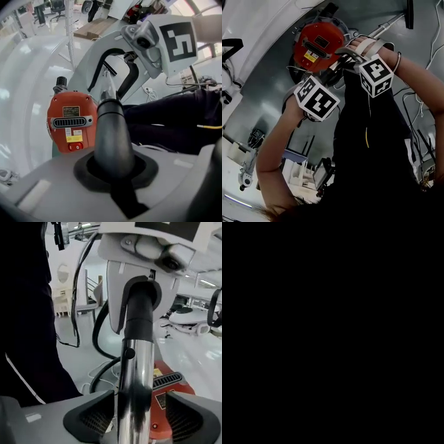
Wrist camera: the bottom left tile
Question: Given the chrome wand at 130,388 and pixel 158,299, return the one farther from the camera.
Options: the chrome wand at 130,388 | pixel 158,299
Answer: pixel 158,299

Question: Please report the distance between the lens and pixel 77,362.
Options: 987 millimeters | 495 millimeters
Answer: 987 millimeters

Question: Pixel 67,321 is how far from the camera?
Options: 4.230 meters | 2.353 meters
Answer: 2.353 meters

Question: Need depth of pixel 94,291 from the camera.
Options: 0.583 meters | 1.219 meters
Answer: 1.219 meters

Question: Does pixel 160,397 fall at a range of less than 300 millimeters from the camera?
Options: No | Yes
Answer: Yes

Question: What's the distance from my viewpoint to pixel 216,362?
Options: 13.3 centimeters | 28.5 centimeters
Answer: 28.5 centimeters

